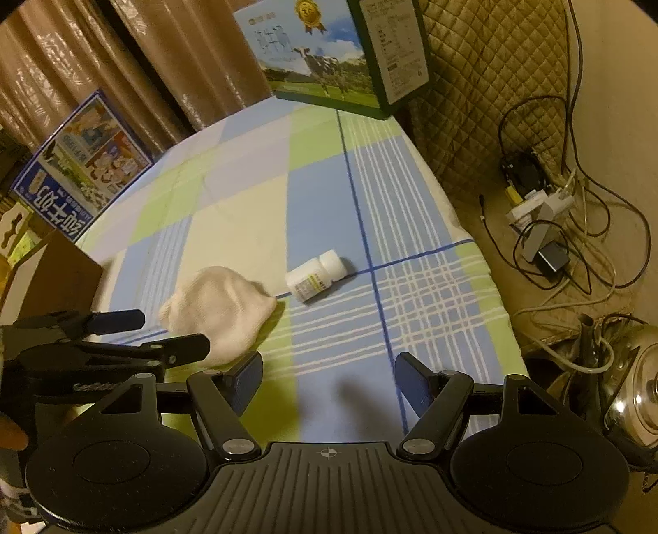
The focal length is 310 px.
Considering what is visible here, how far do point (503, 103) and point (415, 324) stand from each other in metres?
0.55

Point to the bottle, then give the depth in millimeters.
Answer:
(315,277), 243 millimeters

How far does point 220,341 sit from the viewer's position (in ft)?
0.80

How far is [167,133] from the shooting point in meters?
1.28

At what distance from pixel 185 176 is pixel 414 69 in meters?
0.39

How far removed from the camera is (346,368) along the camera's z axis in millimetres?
218

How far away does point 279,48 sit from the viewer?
1.178ft

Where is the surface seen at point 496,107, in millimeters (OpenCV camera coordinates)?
(338, -357, 483)

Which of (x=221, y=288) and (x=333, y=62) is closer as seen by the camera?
(x=221, y=288)

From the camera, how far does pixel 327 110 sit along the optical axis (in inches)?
16.24

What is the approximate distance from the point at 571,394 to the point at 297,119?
2.051 feet

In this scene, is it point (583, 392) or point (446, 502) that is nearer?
point (446, 502)

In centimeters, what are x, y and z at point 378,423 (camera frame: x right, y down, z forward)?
(3.2, 9.5, 19.0)

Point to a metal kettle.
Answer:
(633,403)

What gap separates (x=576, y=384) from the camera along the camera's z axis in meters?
0.35

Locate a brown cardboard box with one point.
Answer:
[54, 275]

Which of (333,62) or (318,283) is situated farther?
(333,62)

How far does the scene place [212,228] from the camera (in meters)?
0.35

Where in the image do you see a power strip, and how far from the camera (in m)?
[545,208], 0.407 m

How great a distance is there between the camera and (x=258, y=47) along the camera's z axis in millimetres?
386

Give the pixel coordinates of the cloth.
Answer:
(222, 312)

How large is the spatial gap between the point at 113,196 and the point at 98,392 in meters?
0.59
